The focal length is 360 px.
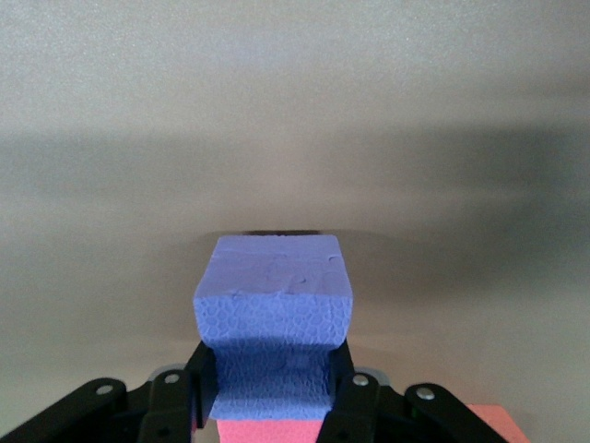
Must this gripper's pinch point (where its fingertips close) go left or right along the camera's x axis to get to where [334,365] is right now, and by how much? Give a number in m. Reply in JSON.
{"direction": "right", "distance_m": 0.024}

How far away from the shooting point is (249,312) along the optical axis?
0.130 meters

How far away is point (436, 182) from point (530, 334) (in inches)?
5.06

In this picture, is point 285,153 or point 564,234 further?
point 564,234

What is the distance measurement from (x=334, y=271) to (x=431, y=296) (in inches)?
4.02

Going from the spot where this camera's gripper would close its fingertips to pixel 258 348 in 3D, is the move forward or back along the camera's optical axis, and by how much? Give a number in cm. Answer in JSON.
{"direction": "back", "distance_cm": 2.9}

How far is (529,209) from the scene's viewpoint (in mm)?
200

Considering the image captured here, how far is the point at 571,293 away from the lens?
0.221 metres

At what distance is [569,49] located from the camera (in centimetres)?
17.0

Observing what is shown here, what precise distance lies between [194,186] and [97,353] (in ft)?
0.426

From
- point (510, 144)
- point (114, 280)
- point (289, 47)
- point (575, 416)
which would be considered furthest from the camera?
point (575, 416)

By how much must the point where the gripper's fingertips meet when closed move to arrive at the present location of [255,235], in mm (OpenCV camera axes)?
(-13, -57, 34)

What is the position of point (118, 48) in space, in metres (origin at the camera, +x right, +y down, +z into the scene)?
(-0.082, -0.081, 0.163)

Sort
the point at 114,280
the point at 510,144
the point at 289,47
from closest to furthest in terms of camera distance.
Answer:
the point at 289,47, the point at 510,144, the point at 114,280

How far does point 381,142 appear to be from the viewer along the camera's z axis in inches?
7.19

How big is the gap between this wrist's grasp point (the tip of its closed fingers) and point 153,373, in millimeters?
108

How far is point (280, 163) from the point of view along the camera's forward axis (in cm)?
18.5

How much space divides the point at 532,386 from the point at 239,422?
21.2 cm

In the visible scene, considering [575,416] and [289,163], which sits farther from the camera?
[575,416]

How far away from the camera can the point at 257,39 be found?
0.163 m

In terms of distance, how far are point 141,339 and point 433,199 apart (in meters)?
0.193

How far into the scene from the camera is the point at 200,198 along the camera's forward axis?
0.190 meters

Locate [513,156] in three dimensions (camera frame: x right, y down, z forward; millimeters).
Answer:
(115, -37, 188)

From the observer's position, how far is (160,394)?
0.107 m

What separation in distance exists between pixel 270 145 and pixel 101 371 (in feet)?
0.597

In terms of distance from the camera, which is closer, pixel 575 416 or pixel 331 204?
pixel 331 204

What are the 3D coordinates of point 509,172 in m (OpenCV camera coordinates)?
(0.114, -0.029, 0.191)
